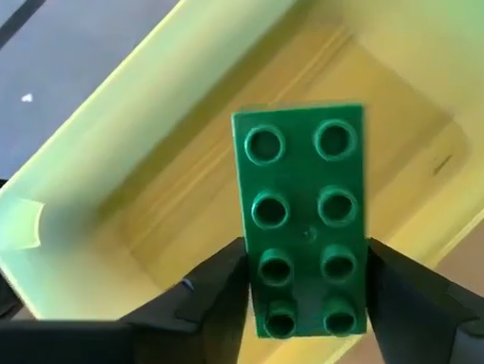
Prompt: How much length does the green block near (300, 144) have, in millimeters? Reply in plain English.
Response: At its longest, the green block near (300, 144) measures roughly 61 millimeters.

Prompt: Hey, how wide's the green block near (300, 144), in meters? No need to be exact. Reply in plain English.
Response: The width of the green block near (300, 144) is 0.03 meters.

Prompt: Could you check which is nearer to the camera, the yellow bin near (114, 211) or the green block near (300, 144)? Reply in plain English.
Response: Comparing how far the yellow bin near (114, 211) and the green block near (300, 144) are from the camera, the nearer is the green block.

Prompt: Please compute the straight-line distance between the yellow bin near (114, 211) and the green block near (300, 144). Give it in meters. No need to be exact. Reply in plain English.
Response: The estimated distance from the green block near (300, 144) to the yellow bin near (114, 211) is 0.14 meters.

